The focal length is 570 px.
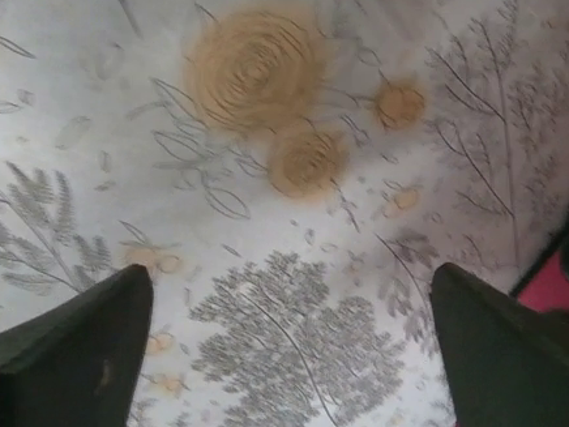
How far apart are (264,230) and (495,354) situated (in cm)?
12.4

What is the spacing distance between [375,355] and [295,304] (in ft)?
0.232

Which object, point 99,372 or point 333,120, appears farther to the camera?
point 333,120

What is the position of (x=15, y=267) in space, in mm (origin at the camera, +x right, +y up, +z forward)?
(-89, -18, 187)

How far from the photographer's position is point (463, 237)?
0.258m

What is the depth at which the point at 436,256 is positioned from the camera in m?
0.260

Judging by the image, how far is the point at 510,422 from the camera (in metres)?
0.094

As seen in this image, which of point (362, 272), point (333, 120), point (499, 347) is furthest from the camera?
point (362, 272)

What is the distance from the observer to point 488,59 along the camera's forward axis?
201 millimetres

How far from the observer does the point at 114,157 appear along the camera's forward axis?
0.175 meters

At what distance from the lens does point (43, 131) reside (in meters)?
0.163

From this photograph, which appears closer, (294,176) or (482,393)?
(482,393)

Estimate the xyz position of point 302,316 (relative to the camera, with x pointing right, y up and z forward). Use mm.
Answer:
(8, -46, 253)

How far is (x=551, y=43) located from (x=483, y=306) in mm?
142

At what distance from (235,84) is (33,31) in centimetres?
5.8

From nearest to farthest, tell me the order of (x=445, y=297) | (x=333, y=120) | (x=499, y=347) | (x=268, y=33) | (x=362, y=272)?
(x=499, y=347)
(x=445, y=297)
(x=268, y=33)
(x=333, y=120)
(x=362, y=272)

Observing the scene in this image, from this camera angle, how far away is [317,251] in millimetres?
231

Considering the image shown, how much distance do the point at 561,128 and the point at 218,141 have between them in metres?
0.148

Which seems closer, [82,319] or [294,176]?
[82,319]

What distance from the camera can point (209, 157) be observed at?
18.7 cm

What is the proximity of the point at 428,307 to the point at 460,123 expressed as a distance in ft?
0.348

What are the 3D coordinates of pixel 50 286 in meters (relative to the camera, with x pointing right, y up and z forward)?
(-0.081, -0.025, 0.197)

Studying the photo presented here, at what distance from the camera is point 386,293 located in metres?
0.264
